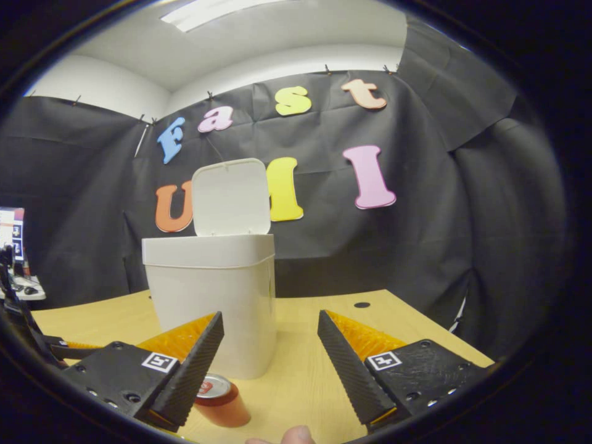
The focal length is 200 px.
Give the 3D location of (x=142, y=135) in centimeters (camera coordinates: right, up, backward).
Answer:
(-112.1, 77.0, -100.5)

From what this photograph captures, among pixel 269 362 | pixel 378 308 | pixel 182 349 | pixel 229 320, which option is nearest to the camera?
pixel 182 349

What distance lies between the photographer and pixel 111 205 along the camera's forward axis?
2.559ft

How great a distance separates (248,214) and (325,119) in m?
0.70

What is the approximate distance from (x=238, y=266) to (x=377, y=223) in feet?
1.98

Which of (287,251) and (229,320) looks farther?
(287,251)

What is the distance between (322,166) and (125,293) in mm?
1329

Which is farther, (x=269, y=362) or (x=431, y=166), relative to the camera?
(x=431, y=166)

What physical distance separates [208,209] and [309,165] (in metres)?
0.50

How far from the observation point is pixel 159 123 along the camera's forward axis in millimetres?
1015

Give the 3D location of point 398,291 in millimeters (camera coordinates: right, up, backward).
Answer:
(420, -307, -667)

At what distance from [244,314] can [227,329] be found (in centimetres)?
3.8

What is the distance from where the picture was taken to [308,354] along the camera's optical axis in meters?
0.33

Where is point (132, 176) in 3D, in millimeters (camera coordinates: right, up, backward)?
(-1065, 366, -938)

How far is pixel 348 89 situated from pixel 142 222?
55.06 inches

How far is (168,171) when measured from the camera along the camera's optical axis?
915 millimetres

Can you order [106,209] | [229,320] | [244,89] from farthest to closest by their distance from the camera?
[244,89], [106,209], [229,320]

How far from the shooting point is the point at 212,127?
0.91m

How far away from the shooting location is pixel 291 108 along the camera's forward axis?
0.84 metres

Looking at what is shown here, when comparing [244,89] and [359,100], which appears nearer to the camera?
[359,100]

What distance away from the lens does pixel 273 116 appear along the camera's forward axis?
2.803ft

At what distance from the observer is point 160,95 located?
1.34 meters

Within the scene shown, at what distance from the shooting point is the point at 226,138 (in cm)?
87.8
